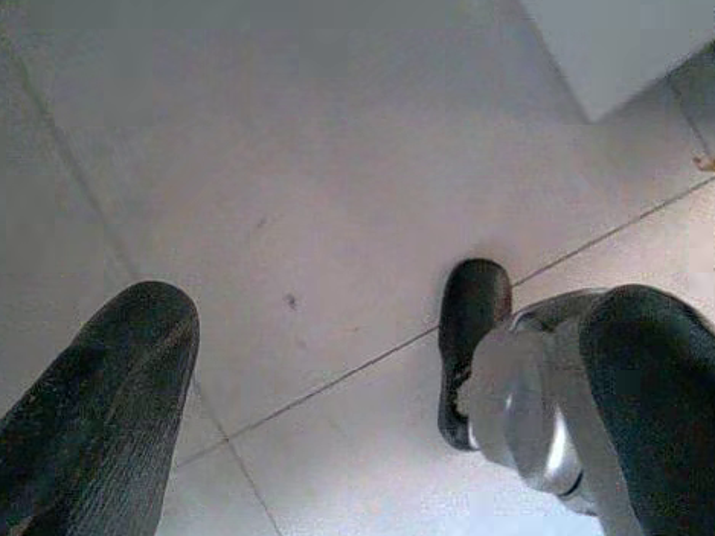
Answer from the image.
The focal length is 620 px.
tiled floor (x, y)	column 317, row 160
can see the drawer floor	No
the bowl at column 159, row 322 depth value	Not found
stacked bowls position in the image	No stacked bowls in view
